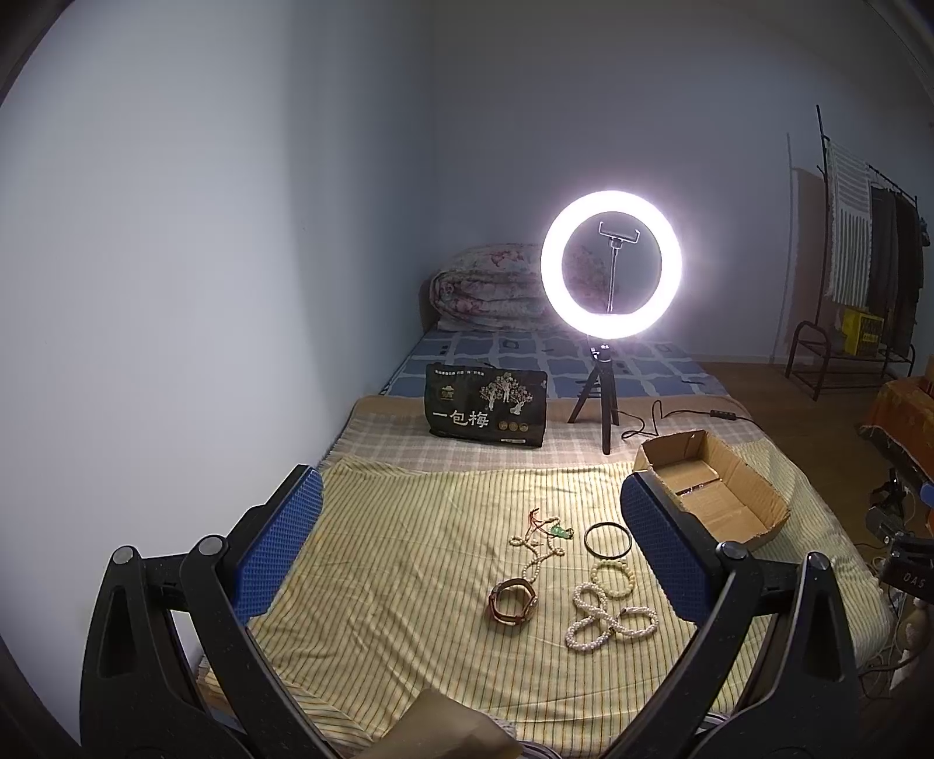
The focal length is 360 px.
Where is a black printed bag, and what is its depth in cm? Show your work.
Position in the image: (484, 404)
Edge pixels: (425, 399), (545, 409)
Span in the image = √((545 - 425)² + (409 - 399)²) = 120 px
Real span ≈ 23.7 cm
Distance = focal length × real span / span in the image = 360 × 23.7 / 120 = 71.1 cm
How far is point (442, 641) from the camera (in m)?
0.323
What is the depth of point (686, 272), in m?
1.725
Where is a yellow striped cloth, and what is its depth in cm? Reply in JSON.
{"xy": [377, 615], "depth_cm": 35.5}
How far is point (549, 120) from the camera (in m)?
1.495
